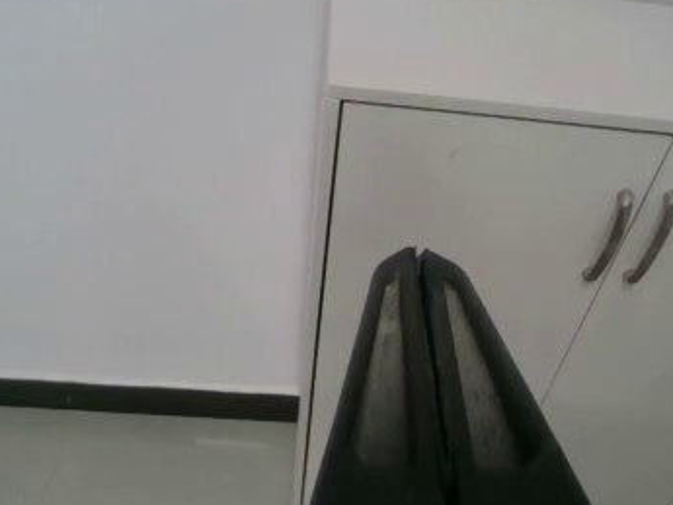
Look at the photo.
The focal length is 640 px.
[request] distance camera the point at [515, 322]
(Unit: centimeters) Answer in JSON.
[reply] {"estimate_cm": 59.7}
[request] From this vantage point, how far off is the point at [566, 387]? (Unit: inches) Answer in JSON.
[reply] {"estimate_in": 26.3}
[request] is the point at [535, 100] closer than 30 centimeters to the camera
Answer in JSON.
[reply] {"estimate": false}
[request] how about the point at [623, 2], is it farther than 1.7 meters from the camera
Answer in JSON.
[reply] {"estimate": false}
